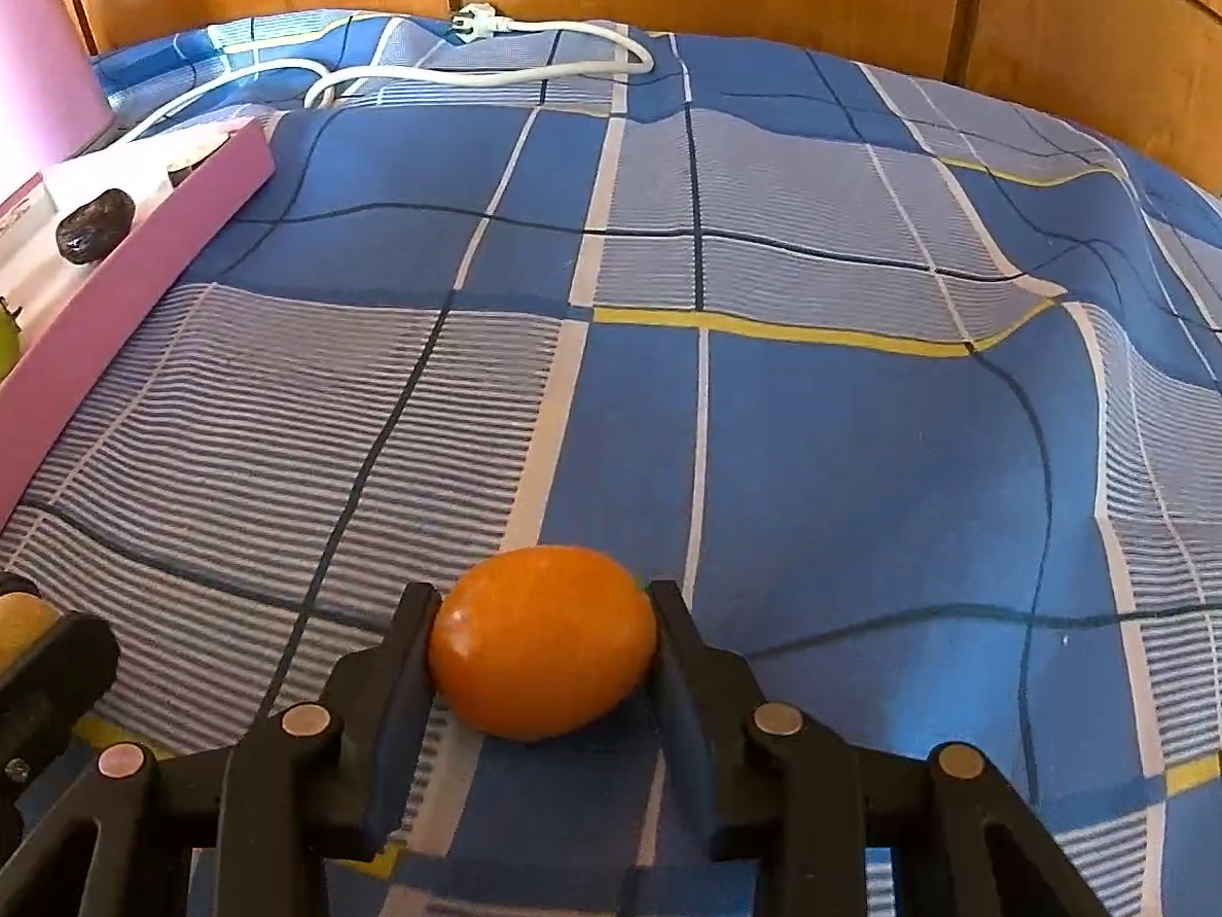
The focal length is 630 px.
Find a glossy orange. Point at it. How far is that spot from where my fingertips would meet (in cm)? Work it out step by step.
Where the fingertips would meet: at (543, 604), depth ~ 12.9 cm
Glossy orange: at (543, 641), depth ~ 9.5 cm
Ahead = object depth - fingertip depth = 9.5 - 12.9 = -3.4 cm
Right of the fingertips ~ 0.0 cm
Down from the fingertips ~ -0.4 cm
Straight-line distance = sqrt(ahead**2 + right**2 + down**2) = sqrt((-3.4)**2 + 0.0**2 + (-0.4)**2) = 3.4 cm
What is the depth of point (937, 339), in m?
0.177
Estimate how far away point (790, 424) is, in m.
0.158
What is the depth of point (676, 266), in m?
0.207
